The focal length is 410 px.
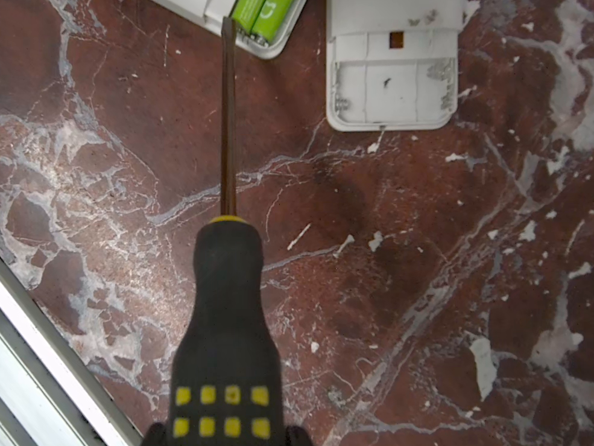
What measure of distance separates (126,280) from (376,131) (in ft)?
0.453

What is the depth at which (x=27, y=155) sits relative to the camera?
0.182 metres

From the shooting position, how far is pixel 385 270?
8.06 inches

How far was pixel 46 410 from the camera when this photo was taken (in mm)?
193

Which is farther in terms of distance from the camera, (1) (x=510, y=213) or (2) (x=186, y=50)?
(1) (x=510, y=213)

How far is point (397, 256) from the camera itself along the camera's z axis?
205 millimetres

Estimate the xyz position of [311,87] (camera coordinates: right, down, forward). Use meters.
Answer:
(0.005, -0.059, 0.194)

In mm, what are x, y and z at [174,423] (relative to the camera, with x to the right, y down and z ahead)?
(-23, 35, 73)

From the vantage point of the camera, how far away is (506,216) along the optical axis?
0.208 metres

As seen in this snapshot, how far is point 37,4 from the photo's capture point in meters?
0.176

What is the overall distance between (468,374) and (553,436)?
1.85 inches

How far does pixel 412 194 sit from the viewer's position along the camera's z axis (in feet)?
0.666

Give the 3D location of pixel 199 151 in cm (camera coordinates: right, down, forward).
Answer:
(-4.8, -3.2, 19.1)

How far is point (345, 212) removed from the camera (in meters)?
0.200

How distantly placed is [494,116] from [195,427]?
0.186 metres

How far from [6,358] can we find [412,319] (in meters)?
0.204

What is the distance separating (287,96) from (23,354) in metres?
0.181

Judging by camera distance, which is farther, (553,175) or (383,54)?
(553,175)

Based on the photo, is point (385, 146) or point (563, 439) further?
point (563, 439)

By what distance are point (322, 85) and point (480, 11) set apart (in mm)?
75

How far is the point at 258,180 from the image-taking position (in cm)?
19.5
